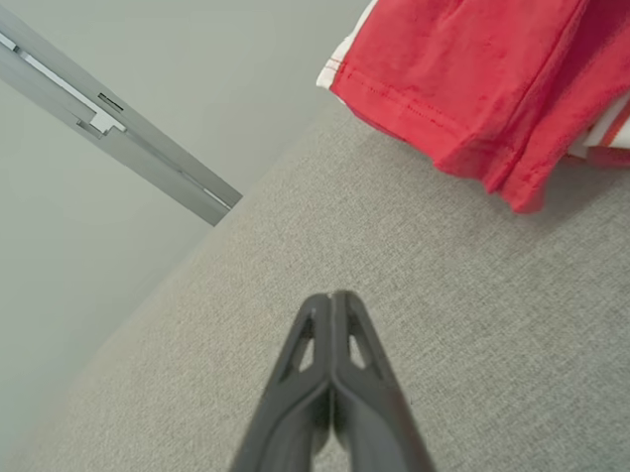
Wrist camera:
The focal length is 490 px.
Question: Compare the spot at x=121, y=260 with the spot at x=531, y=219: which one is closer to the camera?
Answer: the spot at x=531, y=219

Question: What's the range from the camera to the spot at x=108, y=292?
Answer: 75.0 centimetres

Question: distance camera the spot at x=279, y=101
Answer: 66.9 centimetres

